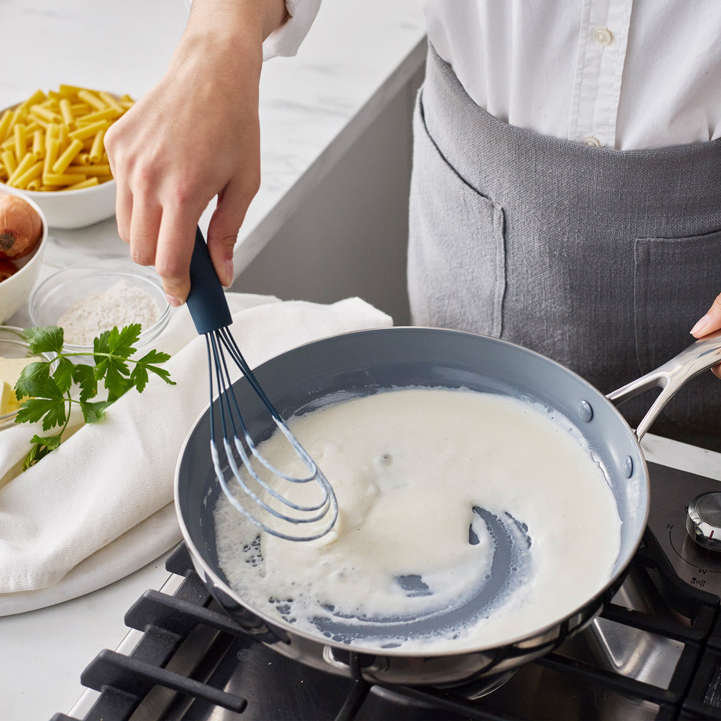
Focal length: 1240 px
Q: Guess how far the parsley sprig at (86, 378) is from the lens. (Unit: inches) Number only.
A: 33.0
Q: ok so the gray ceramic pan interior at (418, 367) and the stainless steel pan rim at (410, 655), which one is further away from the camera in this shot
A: gray ceramic pan interior
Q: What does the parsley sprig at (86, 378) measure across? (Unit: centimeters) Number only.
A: 7.2
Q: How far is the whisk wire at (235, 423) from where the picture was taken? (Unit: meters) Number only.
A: 0.789
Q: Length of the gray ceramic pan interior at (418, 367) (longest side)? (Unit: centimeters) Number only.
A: 28.8
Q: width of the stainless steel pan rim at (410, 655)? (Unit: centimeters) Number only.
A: 24.3
